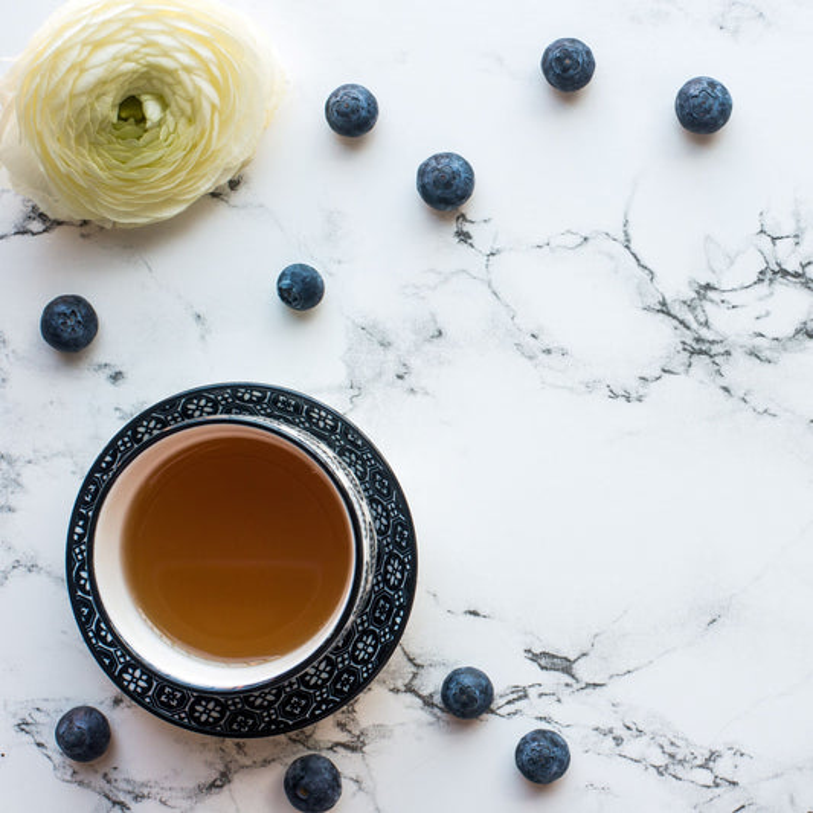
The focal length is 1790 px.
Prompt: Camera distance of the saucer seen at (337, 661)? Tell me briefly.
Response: Roughly 51.6 centimetres.

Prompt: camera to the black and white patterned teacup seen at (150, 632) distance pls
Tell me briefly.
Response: It's 50.9 centimetres away.

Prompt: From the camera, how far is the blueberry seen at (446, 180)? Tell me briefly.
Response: The camera is 52.4 centimetres from the blueberry seen at (446, 180).

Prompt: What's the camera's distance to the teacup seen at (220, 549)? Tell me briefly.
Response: I'd say 51.3 centimetres.

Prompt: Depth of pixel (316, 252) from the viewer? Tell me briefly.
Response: I'd estimate 53.8 centimetres.

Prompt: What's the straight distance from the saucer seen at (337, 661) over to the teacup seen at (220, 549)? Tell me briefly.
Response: About 4.7 centimetres apart.

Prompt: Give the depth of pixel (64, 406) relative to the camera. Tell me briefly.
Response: 54.3 centimetres or so.

